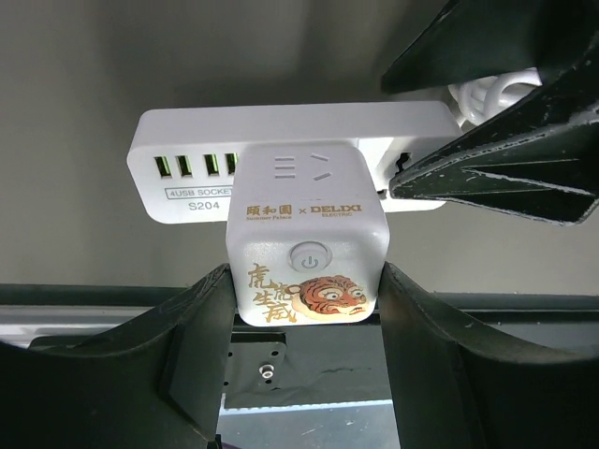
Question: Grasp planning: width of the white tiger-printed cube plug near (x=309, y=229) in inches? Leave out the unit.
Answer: 2.2

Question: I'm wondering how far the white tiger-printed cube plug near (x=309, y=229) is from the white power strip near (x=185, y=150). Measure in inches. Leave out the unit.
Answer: 2.9

